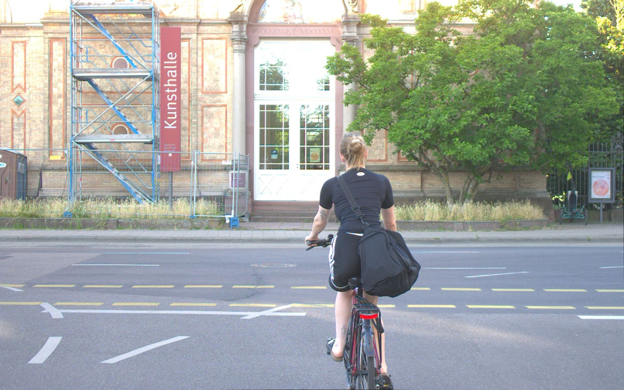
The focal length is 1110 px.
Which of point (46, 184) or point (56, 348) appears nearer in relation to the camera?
point (56, 348)

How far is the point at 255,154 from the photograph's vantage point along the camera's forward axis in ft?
118

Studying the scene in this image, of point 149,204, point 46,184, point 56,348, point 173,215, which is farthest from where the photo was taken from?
point 46,184

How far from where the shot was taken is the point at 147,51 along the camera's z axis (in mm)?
36086

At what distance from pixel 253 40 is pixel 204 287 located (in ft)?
69.5

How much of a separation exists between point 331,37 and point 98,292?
22.5 metres

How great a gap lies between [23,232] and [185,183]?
7.15m

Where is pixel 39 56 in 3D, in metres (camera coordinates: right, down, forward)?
(-8.98, -4.44, 36.98)

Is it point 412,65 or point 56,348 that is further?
point 412,65

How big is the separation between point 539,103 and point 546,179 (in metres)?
5.63

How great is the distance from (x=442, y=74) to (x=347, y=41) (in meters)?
6.00

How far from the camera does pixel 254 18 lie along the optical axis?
116ft

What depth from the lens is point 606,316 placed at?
41.3ft

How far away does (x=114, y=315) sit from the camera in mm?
12427

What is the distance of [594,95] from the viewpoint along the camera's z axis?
3355 centimetres

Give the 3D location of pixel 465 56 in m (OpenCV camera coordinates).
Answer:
(4.31, -3.71, 30.86)

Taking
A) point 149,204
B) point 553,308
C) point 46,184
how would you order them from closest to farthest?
point 553,308 → point 149,204 → point 46,184

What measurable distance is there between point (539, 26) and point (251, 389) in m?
25.0

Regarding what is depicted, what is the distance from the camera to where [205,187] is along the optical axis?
1418 inches

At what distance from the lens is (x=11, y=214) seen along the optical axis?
104ft

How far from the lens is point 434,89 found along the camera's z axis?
31.0 metres

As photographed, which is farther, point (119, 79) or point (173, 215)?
point (119, 79)

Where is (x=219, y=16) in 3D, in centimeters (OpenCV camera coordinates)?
(-293, -562, 3608)
